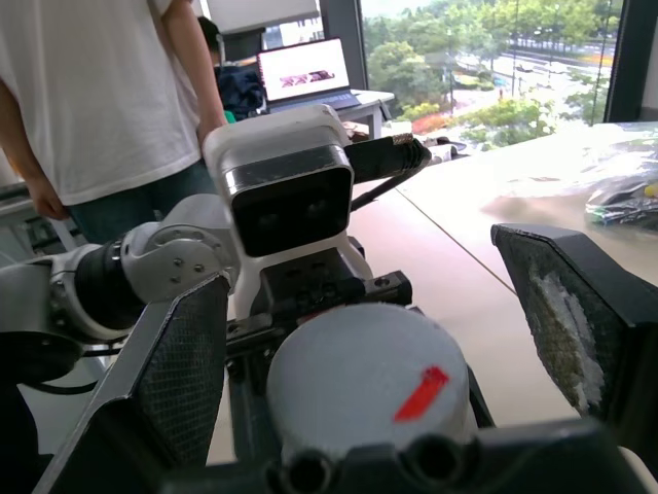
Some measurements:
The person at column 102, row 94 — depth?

88.4 centimeters

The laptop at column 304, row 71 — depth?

127.9 centimeters

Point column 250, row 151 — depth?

12.5 centimeters

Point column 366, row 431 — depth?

7.8 centimeters

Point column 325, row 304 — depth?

13.6 centimeters

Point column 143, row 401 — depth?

6.2 centimeters

